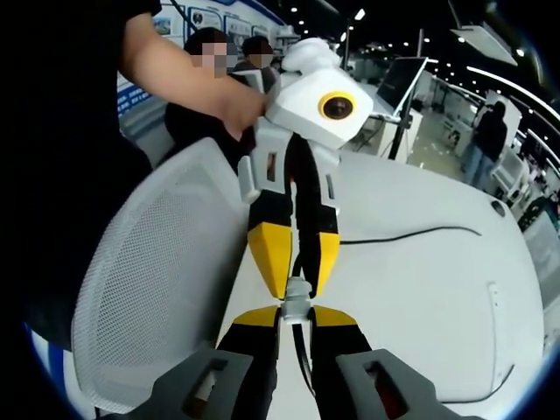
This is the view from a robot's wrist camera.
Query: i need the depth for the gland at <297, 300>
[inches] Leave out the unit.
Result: 4.3
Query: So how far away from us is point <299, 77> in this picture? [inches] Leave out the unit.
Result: 4.0
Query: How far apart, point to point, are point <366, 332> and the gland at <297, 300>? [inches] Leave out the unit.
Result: 7.3
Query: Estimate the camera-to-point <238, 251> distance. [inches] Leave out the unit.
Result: 13.1
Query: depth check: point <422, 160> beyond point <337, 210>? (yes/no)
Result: Yes.
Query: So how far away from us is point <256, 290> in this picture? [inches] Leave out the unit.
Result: 10.2
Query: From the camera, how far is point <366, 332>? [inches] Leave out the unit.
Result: 8.3
